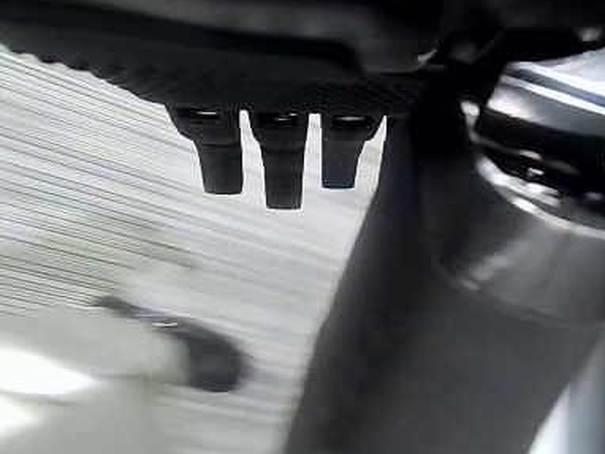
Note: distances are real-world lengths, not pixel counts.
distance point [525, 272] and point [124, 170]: roughly 57.0 centimeters
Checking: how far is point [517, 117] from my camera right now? roughly 7.0 centimeters
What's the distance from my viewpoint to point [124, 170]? roughly 58.1 centimeters
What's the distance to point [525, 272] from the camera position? roughly 6.9 centimeters
